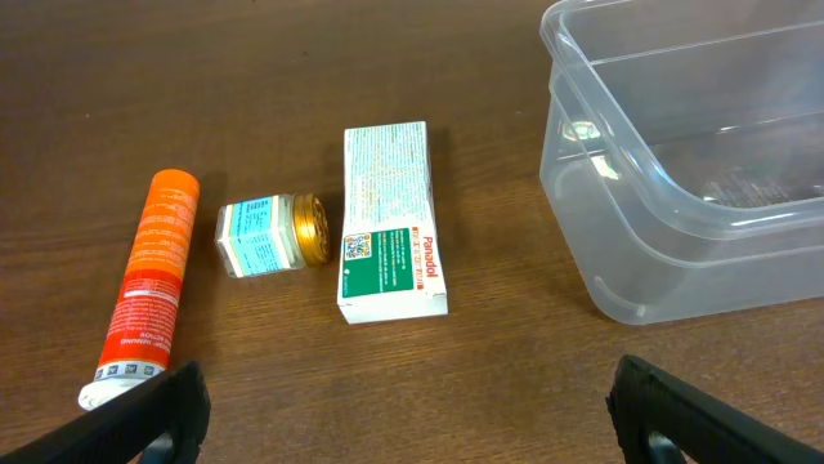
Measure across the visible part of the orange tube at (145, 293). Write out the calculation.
Physical size ~ 2.9 cm
Edges: (122, 286), (177, 304)
Size in pixels = sqrt((177 - 122)**2 + (304 - 286)**2) = 58 px
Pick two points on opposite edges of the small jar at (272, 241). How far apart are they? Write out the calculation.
Physical size ~ 3.9 cm
Edges: (265, 198), (277, 270)
Size in pixels = sqrt((277 - 265)**2 + (270 - 198)**2) = 73 px
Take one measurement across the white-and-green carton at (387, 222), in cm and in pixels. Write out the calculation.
Physical size ~ 4.6 cm
Edges: (344, 226), (433, 218)
Size in pixels = sqrt((433 - 344)**2 + (226 - 218)**2) = 89 px
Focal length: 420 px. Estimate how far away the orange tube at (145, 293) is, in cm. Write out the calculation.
Distance = focal length * physical size / size in pixels = 420 * 2.9 / 58 = 21.0 cm
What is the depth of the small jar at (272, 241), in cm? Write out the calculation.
Distance = focal length * physical size / size in pixels = 420 * 3.9 / 73 = 22.4 cm
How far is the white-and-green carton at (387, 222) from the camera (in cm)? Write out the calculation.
Distance = focal length * physical size / size in pixels = 420 * 4.6 / 89 = 21.7 cm
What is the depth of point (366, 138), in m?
0.255
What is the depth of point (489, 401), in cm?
18.9
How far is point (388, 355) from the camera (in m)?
0.206
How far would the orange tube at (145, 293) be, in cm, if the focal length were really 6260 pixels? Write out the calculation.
Distance = focal length * physical size / size in pixels = 6260 * 2.9 / 58 = 313.0 cm
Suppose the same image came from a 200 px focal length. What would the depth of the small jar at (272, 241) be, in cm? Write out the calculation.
Distance = focal length * physical size / size in pixels = 200 * 3.9 / 73 = 10.7 cm
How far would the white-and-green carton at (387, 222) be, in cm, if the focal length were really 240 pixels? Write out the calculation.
Distance = focal length * physical size / size in pixels = 240 * 4.6 / 89 = 12.4 cm
